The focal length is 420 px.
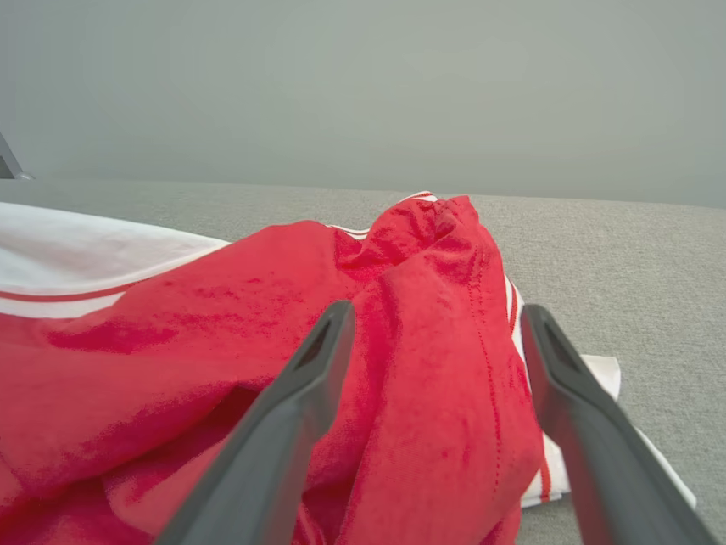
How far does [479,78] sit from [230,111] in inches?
13.41

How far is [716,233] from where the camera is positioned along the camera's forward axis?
0.981 ft

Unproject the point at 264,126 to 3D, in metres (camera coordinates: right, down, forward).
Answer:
(-0.135, -0.202, 0.602)

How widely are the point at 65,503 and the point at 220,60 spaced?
54.6 centimetres

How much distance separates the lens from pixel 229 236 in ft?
1.03

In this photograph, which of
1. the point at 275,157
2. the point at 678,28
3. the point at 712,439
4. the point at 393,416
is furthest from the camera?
the point at 275,157

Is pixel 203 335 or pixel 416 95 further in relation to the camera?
pixel 416 95

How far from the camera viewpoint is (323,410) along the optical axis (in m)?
0.08

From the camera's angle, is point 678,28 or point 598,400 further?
point 678,28

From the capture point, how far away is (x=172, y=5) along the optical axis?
1.743 ft

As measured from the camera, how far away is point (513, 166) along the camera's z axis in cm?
54.1

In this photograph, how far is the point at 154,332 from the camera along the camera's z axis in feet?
0.61

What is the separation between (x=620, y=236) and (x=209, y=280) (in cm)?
28.4

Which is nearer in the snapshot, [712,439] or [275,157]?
[712,439]

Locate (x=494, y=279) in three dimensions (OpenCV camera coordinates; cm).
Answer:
(6.0, 0.3, 18.3)

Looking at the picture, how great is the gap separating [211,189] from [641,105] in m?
0.49

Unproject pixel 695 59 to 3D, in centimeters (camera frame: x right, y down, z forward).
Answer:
(36.8, -23.8, 40.9)

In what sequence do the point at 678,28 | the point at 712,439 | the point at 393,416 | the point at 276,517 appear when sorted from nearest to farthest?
the point at 276,517 < the point at 393,416 < the point at 712,439 < the point at 678,28

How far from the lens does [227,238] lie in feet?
1.03

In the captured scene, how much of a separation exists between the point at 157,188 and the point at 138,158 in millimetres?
341

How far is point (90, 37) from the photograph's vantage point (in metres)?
0.59

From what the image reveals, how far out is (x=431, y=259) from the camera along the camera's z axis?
18.8cm

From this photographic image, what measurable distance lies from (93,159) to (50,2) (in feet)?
0.74
